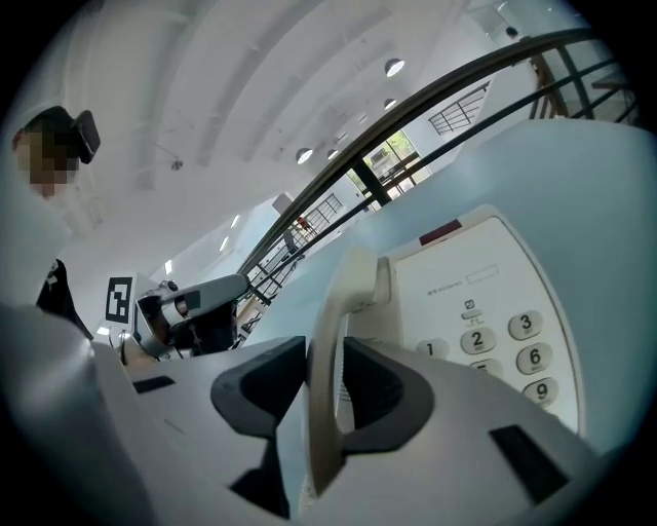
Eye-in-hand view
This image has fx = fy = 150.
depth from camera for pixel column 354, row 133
I'd say 4.92 m.
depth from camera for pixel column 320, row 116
I'd say 4.01 m.
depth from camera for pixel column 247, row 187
I'd say 4.38 m.
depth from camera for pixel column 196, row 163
I'd say 2.53 m.
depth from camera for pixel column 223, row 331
I'd say 0.17 m.
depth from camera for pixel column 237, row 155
I'd say 3.31 m.
